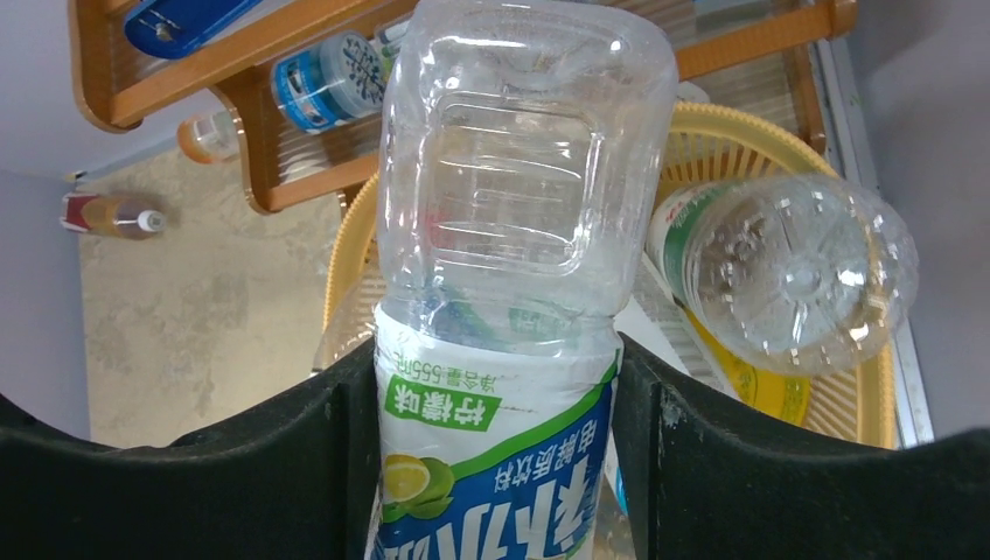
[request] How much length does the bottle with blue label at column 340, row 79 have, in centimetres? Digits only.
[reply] 8.9
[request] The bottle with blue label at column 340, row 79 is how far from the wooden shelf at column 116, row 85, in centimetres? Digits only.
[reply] 15.9
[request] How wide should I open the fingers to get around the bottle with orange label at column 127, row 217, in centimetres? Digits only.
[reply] 6.0
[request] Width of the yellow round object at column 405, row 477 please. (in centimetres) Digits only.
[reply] 1.1
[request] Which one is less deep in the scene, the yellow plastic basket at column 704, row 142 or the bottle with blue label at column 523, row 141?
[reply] bottle with blue label
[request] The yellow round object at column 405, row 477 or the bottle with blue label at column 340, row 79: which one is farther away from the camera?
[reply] bottle with blue label
